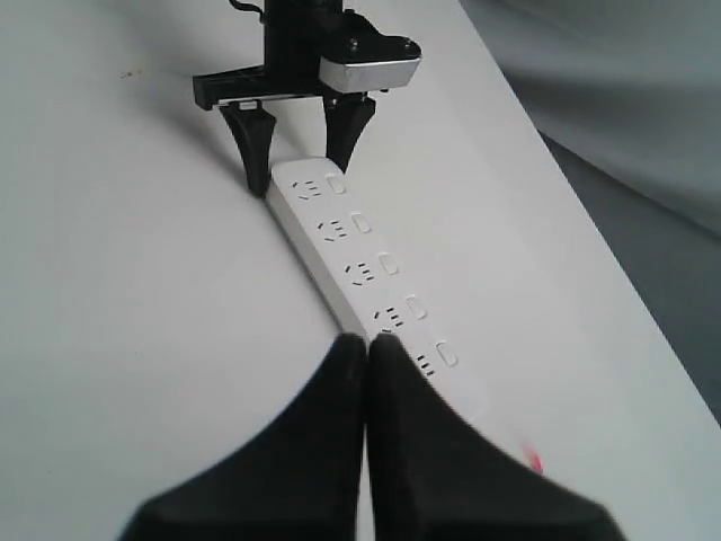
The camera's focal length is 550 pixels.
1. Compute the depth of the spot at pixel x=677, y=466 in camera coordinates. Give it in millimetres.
523 millimetres
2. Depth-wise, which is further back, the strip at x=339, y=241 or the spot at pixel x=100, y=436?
the strip at x=339, y=241
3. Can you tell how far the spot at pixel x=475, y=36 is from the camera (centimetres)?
85.9 centimetres
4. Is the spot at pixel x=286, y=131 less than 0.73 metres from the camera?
yes
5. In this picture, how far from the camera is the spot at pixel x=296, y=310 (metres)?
0.408 metres
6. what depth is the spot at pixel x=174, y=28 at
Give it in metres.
0.516 metres
